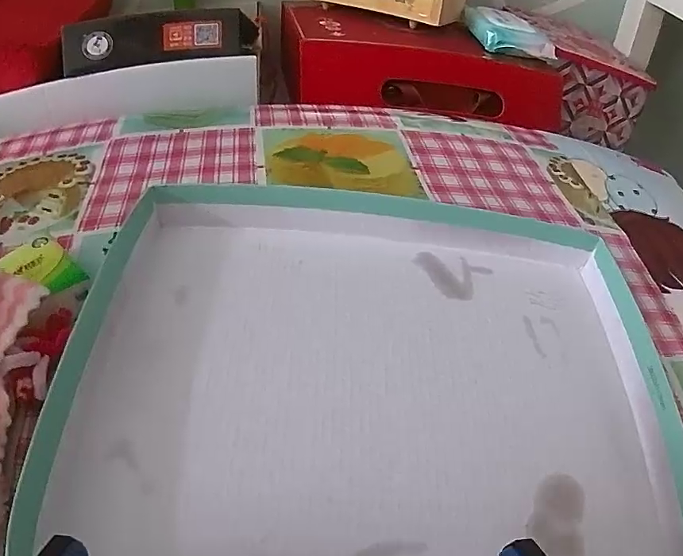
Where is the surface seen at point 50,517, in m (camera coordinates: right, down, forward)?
(-0.115, 0.089, 0.150)

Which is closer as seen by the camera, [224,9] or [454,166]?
[454,166]

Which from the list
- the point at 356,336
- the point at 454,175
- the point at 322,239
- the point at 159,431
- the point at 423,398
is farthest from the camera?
the point at 454,175

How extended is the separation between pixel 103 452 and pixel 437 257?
0.711 feet

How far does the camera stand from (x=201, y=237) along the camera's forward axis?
289 mm

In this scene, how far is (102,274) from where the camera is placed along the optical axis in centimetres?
22.4

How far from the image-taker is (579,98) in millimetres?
619

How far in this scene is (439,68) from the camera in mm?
525

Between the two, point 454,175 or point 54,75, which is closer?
point 454,175

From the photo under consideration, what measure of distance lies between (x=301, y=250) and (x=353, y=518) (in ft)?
0.52

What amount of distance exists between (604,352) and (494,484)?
0.405 ft

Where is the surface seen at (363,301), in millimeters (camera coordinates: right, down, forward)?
(12, 13, 263)

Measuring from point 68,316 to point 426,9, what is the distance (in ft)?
1.79

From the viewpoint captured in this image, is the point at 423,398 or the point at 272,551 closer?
the point at 272,551

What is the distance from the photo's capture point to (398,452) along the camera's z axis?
201 mm

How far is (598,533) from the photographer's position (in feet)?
0.59

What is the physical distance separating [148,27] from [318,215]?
0.31 meters

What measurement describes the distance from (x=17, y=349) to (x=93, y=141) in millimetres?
247

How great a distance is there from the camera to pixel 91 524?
6.26 inches

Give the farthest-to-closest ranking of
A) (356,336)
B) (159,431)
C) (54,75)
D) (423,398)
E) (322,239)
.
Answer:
1. (54,75)
2. (322,239)
3. (356,336)
4. (423,398)
5. (159,431)

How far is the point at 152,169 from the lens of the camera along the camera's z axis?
350 millimetres

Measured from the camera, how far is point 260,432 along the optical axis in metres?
0.20

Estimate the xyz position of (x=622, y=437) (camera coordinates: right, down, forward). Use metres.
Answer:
(0.152, 0.074, 0.219)
